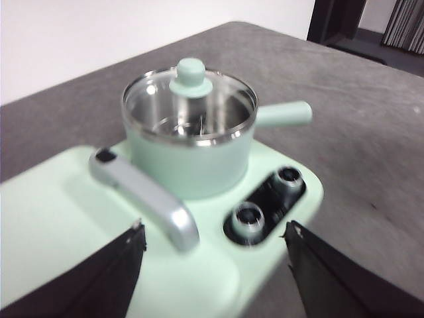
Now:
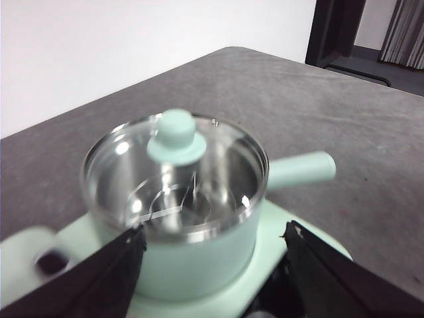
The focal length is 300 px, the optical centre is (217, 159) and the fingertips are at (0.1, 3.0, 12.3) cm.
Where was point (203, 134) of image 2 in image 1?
[211, 79]
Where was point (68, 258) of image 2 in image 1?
[116, 154]
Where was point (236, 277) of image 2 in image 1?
[232, 188]
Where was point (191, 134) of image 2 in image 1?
[202, 76]
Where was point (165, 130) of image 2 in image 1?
[184, 70]
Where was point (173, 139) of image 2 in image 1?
[188, 78]
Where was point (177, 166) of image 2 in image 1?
[191, 100]
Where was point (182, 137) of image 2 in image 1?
[195, 77]
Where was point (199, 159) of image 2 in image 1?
[206, 95]
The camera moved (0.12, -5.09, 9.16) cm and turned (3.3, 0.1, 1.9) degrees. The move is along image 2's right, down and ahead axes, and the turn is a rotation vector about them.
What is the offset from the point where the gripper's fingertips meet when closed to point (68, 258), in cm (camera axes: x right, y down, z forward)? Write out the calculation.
Same point in image 1: (116, 154)
Lens distortion: small
Without the rotation = (116, 154) rotated by (-3.3, -0.1, -1.9) degrees = (115, 175)
Parallax in y = 175 − 258 = -83 px
Pixels from centre = 175 − 159 = 16 px
Depth = (focal length × move down − pixels from centre × move ahead) ÷ parallax = (300 × (-5.09) − 16 × 9.16) ÷ (-83) = (-1527 − 146.56) ÷ (-83) = -1673.56 ÷ (-83) = 20.2 cm
Right of the camera = (x − centre x) × depth ÷ focal length = (68 − 217) × 20.2 ÷ 300 = -10.0 cm
Down from the camera = (y − centre y) × depth ÷ focal length = (258 − 159) × 20.2 ÷ 300 = 6.7 cm
From the fingertips = (right, down, depth) − fingertips = (-10.0, 6.7, 20.2) − (0.1, 3.0, 12.3) = (-10.1, 3.7, 7.9) cm
Between the fingers? no
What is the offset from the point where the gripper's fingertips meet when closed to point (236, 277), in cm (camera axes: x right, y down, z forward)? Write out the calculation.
Same point in image 1: (232, 188)
Lens distortion: small
Without the rotation = (232, 188) rotated by (-3.3, -0.1, -1.9) degrees = (233, 205)
Parallax in y = 205 − 277 = -72 px
Pixels from centre = 205 − 159 = 46 px
Depth = (focal length × move down − pixels from centre × move ahead) ÷ parallax = (300 × (-5.09) − 46 × 9.16) ÷ (-72) = (-1527 − 421.36) ÷ (-72) = -1948.36 ÷ (-72) = 27.1 cm
Right of the camera = (x − centre x) × depth ÷ focal length = (236 − 217) × 27.1 ÷ 300 = 1.7 cm
Down from the camera = (y − centre y) × depth ÷ focal length = (277 − 159) × 27.1 ÷ 300 = 10.7 cm
From the fingertips = (right, down, depth) − fingertips = (1.7, 10.7, 27.1) − (0.1, 3.0, 12.3) = (1.6, 7.7, 14.8) cm
Between the fingers? no
